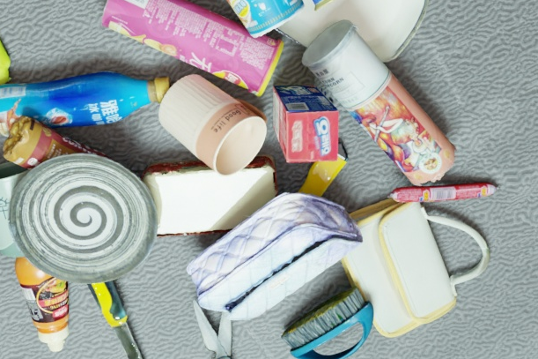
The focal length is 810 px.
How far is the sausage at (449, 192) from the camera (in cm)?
100.5
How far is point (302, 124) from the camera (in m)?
0.888
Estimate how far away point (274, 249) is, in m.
0.943
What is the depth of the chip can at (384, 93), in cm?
95.4
